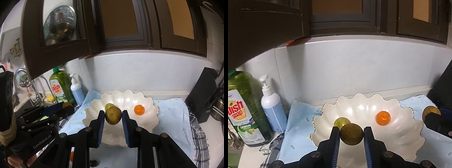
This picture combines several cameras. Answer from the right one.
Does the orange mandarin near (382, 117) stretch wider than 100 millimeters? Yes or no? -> no
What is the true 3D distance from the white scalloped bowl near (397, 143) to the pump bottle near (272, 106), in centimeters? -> 34.7 centimeters
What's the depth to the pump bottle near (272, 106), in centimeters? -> 29.4 centimeters
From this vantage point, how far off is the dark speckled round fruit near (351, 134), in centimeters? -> 11.1 centimeters
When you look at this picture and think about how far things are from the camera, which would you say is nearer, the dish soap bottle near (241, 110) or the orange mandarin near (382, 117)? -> the dish soap bottle
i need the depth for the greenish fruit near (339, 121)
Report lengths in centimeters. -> 33.5 centimeters
